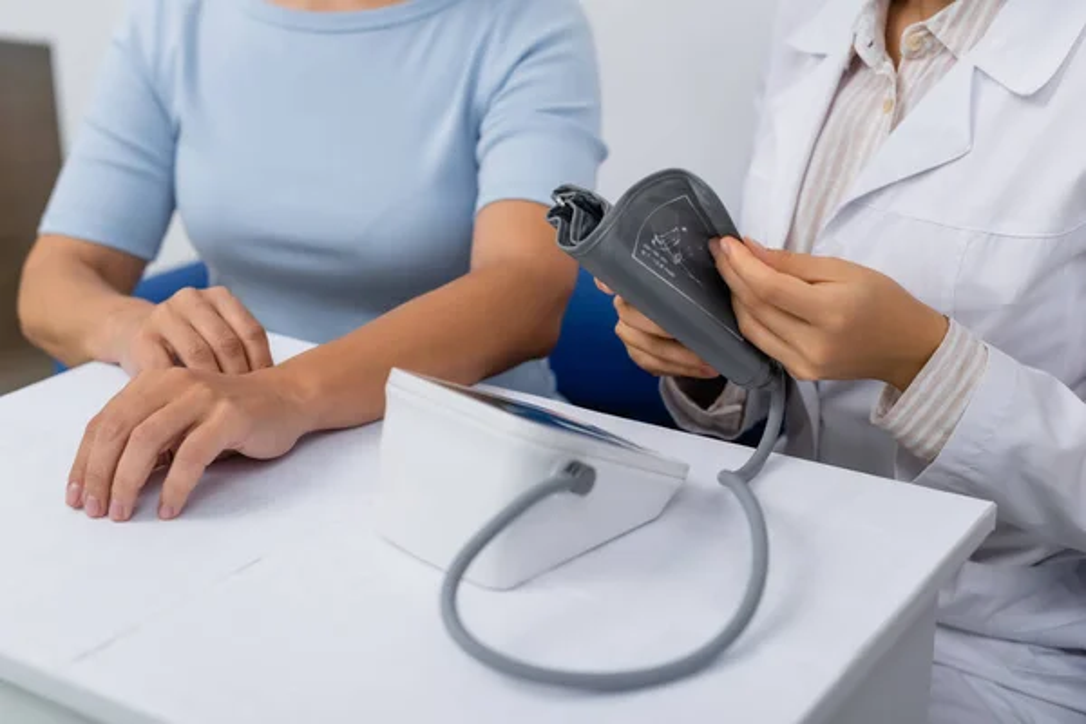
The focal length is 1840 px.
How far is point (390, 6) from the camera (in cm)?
158.5
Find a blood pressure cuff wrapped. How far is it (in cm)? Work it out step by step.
Pixel: (665, 263)
Endpoints: (576, 187), (773, 381)
Span in the image = √((773 - 576)² + (381 - 187)²) = 276 px
Real span ≈ 17.0 cm
Distance from the camera = focal length × real span / span in the image = 1840 × 17.0 / 276 = 113.3 cm
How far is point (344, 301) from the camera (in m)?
1.639
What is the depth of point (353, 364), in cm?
129.4
